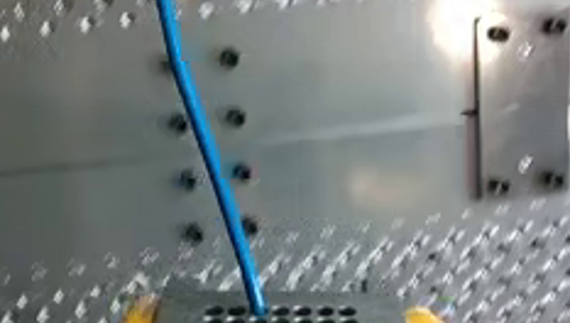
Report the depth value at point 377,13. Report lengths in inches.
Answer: 15.3 inches
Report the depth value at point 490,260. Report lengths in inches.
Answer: 16.7 inches
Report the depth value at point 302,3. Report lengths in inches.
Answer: 15.1 inches
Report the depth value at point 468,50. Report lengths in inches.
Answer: 15.6 inches
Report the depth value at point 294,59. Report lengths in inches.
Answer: 15.3 inches
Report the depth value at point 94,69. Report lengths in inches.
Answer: 14.9 inches
